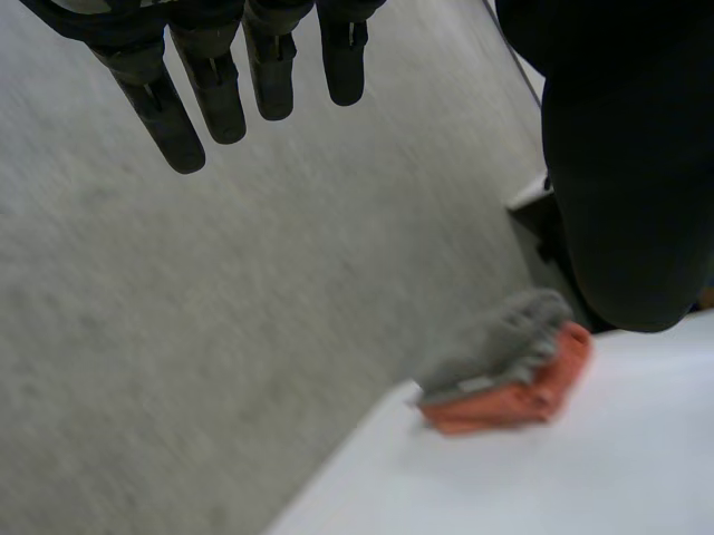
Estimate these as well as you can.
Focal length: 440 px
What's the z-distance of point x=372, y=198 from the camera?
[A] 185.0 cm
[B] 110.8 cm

[B]

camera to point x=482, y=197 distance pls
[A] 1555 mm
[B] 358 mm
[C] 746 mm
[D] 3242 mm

[A]

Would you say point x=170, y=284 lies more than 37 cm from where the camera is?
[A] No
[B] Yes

[B]

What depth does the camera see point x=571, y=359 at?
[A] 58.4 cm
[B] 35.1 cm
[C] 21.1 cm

[A]

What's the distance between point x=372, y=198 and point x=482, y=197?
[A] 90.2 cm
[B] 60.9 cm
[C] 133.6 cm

[B]

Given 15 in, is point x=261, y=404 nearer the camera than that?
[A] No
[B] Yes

[A]

